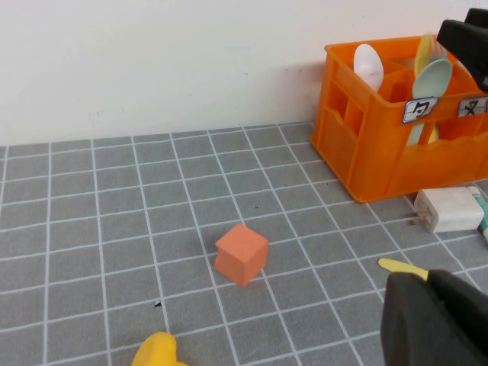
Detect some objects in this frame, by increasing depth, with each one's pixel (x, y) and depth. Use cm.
- yellow rubber duck: [159, 349], 35.0 cm
- orange cube: [242, 252], 43.4 cm
- orange plastic utensil box: [386, 143], 49.8 cm
- white plastic spoon: [367, 64], 51.3 cm
- yellow plastic utensil: [422, 60], 52.7 cm

